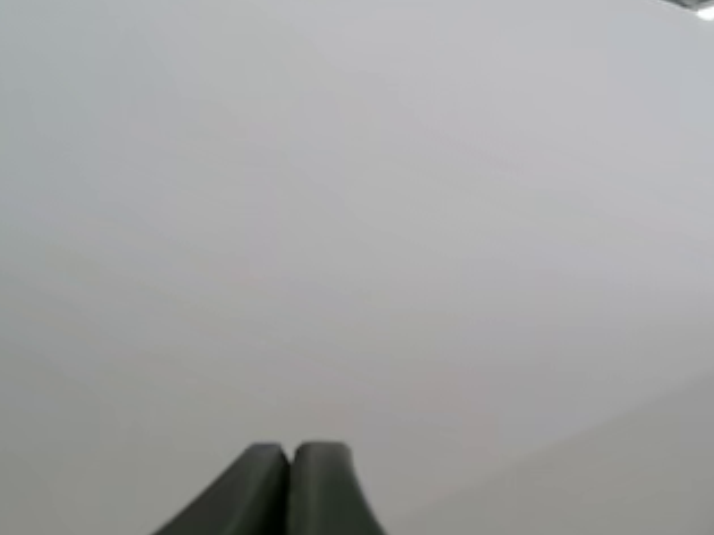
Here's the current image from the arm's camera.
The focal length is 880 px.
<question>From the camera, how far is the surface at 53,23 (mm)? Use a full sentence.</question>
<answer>Along the camera's viewing axis, the surface at 53,23 is 452 millimeters out.</answer>
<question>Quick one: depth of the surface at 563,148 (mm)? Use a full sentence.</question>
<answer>From the lens, the surface at 563,148 is about 506 millimeters away.</answer>
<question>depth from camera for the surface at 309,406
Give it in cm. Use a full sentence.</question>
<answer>The surface at 309,406 lies at roughly 49.8 centimeters from the camera.</answer>
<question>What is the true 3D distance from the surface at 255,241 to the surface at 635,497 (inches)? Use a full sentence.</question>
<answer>In the real scene, the surface at 255,241 and the surface at 635,497 are separated by 11.1 inches, point to point.</answer>
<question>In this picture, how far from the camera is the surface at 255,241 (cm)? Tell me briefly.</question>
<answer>The surface at 255,241 sits 48.1 centimeters from the camera.</answer>
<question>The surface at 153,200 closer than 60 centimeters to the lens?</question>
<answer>Yes</answer>
